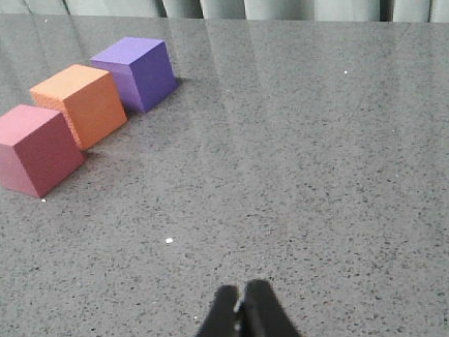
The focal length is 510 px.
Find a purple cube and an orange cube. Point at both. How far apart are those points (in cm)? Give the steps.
Purple cube: pixel (138, 64), depth ≈ 54.3 cm
Orange cube: pixel (83, 91), depth ≈ 50.6 cm
Gap in the image plane ≈ 5.8 cm
Depth gap = 54.3 − 50.6 = 3.7 cm
Straight-line distance = √(gap in the image plane² + depth gap²) = √(5.8² + 3.7²) = 6.9 cm
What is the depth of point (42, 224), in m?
0.44
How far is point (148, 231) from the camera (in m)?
0.41
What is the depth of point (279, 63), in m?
0.61
